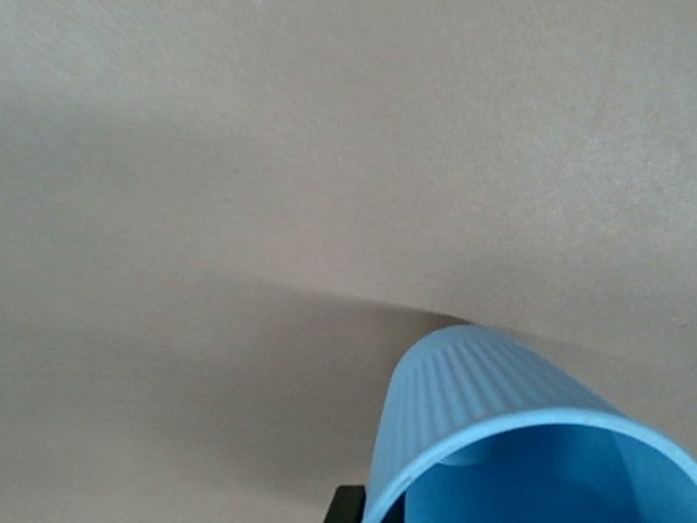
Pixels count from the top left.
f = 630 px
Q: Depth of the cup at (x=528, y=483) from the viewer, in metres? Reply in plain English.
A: Along the camera's viewing axis, the cup at (x=528, y=483) is 0.206 metres out.
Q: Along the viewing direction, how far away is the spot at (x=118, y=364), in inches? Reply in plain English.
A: Along the camera's viewing axis, the spot at (x=118, y=364) is 9.3 inches out.
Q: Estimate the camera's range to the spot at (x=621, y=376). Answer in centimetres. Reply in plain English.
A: The spot at (x=621, y=376) is at a depth of 23.1 centimetres.
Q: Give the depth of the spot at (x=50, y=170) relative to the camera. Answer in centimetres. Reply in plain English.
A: From the lens, the spot at (x=50, y=170) is about 22.7 centimetres away.
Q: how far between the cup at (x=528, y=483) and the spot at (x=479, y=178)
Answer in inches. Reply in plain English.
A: The distance of the cup at (x=528, y=483) from the spot at (x=479, y=178) is about 4.3 inches.
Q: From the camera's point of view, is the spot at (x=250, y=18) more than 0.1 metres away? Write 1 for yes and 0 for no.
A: 1
